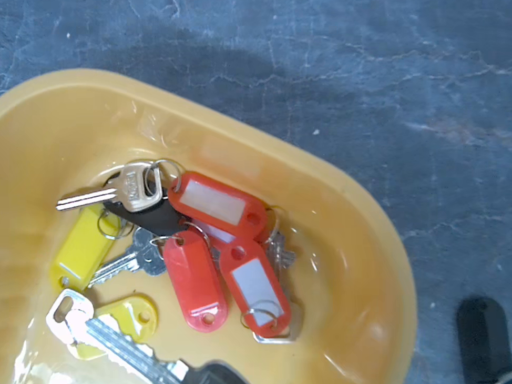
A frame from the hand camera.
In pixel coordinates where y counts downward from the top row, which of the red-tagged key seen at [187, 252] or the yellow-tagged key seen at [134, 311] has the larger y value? the yellow-tagged key
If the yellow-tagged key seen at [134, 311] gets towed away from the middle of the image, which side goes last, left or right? right
